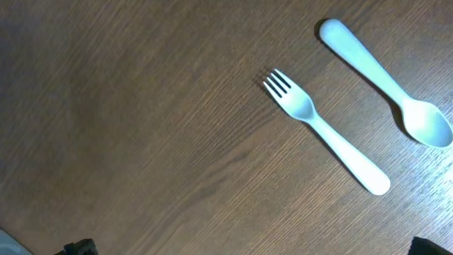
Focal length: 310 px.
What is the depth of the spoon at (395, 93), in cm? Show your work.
Real size ≈ 16.1 cm
Endpoints: (324, 22), (447, 145)
Size in pixels = √((447 - 324)² + (145 - 22)²) = 174 px
Depth = focal length · real size / size in pixels = 310 · 16.1 / 174 = 28.7 cm
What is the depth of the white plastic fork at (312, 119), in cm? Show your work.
Real size ≈ 16.1 cm
Endpoints: (268, 75), (385, 192)
Size in pixels = √((385 - 268)² + (192 - 75)²) = 165 px
Depth = focal length · real size / size in pixels = 310 · 16.1 / 165 = 30.2 cm
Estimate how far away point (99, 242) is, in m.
0.338
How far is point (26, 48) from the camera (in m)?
0.311
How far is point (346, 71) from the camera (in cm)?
28.9
